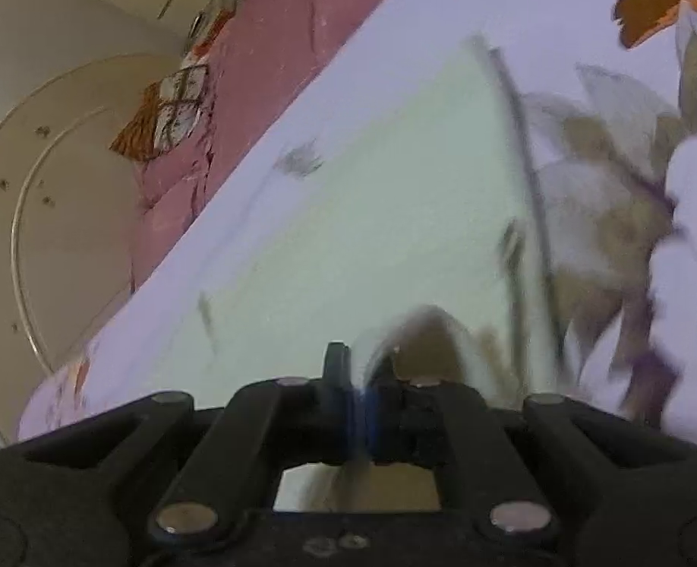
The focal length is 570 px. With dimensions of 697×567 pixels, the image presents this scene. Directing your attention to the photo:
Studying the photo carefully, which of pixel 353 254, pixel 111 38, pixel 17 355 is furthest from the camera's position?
pixel 111 38

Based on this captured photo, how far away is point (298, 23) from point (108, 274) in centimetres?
95.0

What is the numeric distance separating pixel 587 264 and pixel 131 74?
2.331m

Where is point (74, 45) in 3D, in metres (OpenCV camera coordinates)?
(-1.170, -0.976, 2.036)

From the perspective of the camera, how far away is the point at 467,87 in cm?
23.1

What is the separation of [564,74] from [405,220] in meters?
0.092

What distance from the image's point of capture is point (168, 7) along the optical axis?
2.368m

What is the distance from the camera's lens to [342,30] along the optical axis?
1.016 m

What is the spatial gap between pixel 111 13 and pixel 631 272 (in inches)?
107.01

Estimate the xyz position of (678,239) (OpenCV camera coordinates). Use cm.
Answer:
(9.4, -1.1, 14.1)

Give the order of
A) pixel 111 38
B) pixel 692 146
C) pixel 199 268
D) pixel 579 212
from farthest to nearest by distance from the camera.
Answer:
1. pixel 111 38
2. pixel 199 268
3. pixel 579 212
4. pixel 692 146

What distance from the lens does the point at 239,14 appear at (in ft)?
6.343

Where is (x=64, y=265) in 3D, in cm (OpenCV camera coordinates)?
(-86.4, -3.9, 157.7)

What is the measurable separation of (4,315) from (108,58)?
1.236 meters

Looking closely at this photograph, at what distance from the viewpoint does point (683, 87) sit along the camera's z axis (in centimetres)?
14.6

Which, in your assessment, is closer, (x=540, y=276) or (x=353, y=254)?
(x=540, y=276)

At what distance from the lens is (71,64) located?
6.526ft

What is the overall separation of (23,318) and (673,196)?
5.379 ft

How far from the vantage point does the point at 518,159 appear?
7.80 inches

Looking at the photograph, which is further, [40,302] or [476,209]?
[40,302]

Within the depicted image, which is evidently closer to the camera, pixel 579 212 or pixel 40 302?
pixel 579 212

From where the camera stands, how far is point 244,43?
5.659ft

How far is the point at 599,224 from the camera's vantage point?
0.166 m
